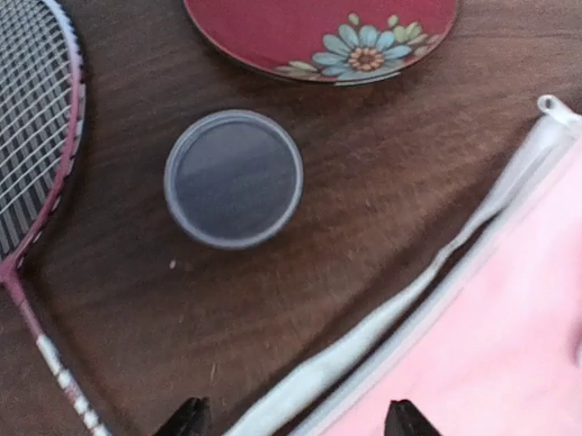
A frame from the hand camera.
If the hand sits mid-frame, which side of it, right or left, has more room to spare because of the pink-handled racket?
right

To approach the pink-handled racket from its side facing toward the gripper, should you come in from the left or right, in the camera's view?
right

